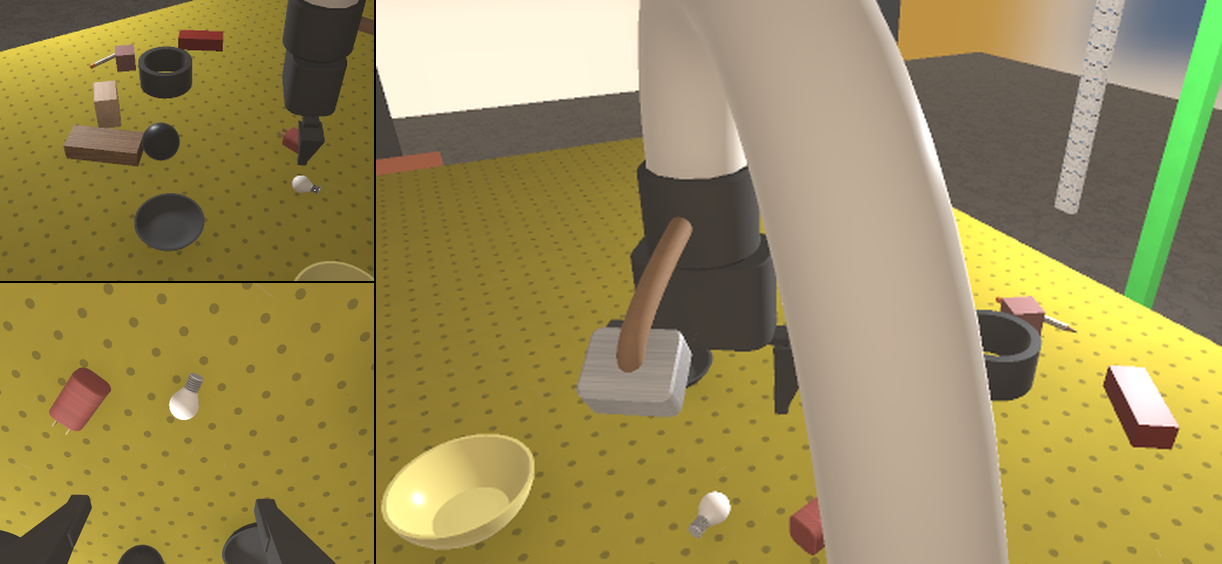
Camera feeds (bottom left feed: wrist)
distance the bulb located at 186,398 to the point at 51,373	0.116 m
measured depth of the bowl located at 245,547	0.301 m
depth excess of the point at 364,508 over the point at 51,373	0.060 m
